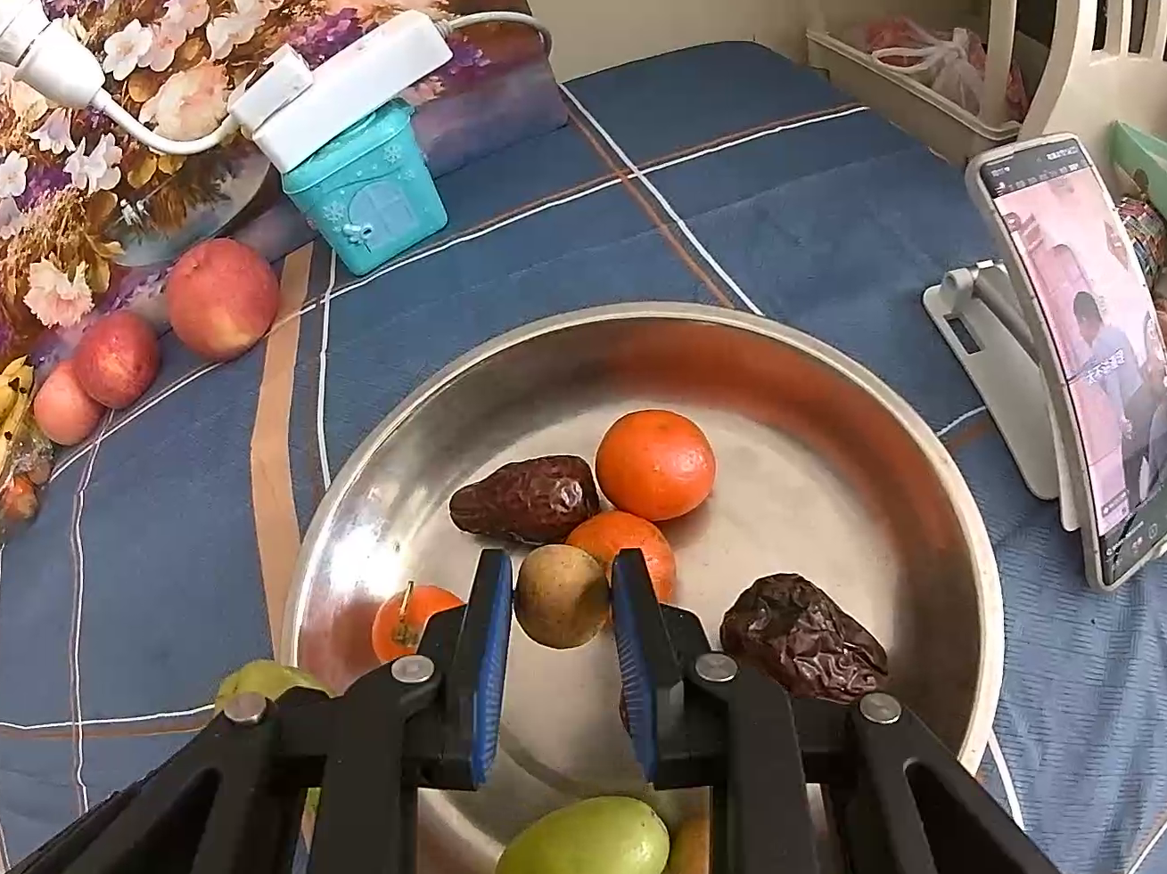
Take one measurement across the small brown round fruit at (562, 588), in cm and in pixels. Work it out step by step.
Real span ≈ 2.4 cm
Edges: (562, 544), (562, 648)
Span in the image = 648 − 544 = 104 px
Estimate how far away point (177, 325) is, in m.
0.279
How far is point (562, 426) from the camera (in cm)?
21.4
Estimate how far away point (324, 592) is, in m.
0.181
